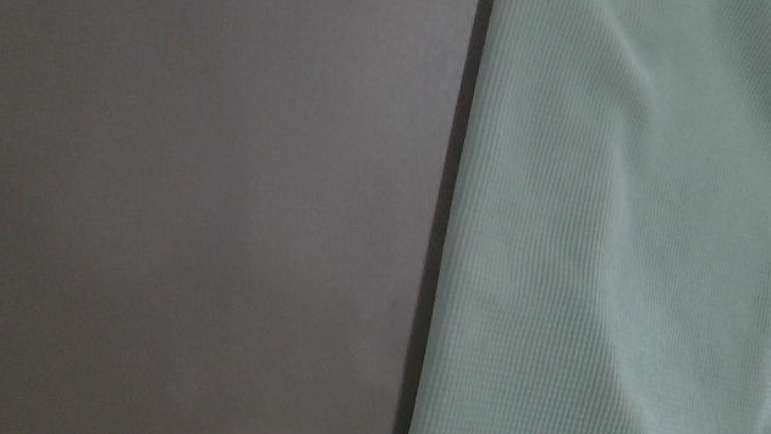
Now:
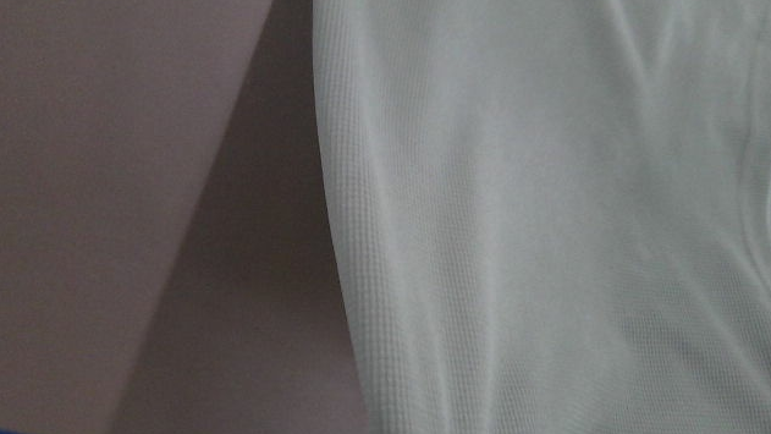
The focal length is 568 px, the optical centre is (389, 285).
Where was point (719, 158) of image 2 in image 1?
out of view
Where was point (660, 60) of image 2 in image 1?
out of view
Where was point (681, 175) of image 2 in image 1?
out of view
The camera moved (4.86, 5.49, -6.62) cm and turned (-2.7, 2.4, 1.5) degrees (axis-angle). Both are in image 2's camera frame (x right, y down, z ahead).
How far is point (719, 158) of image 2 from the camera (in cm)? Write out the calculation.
Same point in image 1: out of view, so can't triangulate
Depth by eye: about 34.7 cm
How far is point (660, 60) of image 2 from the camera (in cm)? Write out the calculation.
Same point in image 1: out of view, so can't triangulate
Depth by eye: about 33.0 cm
